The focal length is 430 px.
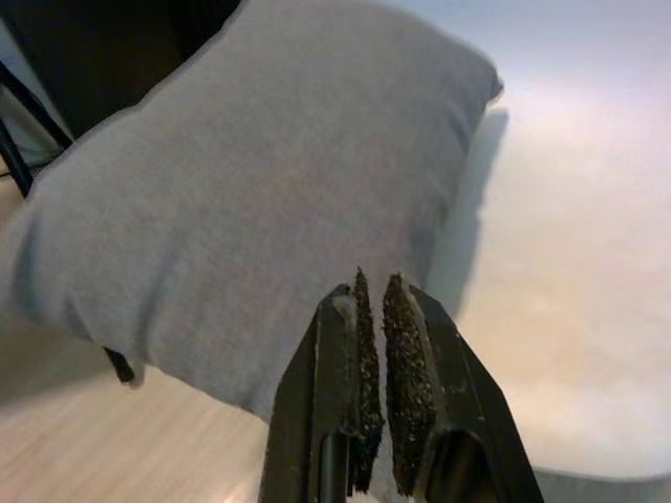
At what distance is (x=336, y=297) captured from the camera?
0.097 metres

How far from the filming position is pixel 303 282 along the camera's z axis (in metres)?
0.203

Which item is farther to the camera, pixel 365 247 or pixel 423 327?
pixel 365 247

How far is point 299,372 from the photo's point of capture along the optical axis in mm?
79

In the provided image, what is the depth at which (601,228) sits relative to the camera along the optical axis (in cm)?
33.4

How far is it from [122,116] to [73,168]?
0.153ft

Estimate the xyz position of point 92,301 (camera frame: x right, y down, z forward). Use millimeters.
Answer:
(-126, 29, 222)

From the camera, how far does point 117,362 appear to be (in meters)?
0.813

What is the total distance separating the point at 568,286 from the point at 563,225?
2.37 inches

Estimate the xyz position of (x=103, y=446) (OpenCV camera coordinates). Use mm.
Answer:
(-381, 331, 700)

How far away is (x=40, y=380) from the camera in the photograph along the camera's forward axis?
2.663ft

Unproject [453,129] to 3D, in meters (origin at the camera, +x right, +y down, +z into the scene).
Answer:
(0.087, -0.086, 0.313)

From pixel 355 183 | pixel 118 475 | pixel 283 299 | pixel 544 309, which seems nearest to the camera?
pixel 283 299

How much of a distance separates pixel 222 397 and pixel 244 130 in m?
0.148

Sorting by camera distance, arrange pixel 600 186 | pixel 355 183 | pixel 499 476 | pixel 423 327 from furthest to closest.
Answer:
pixel 600 186
pixel 355 183
pixel 423 327
pixel 499 476

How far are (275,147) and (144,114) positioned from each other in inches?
3.59

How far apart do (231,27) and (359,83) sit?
113 millimetres

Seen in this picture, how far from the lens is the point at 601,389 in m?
0.259

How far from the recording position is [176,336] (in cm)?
20.9

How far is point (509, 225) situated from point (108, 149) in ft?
0.987

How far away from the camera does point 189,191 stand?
22.6 cm

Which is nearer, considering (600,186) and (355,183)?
(355,183)

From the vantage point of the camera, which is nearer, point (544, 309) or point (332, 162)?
point (332, 162)
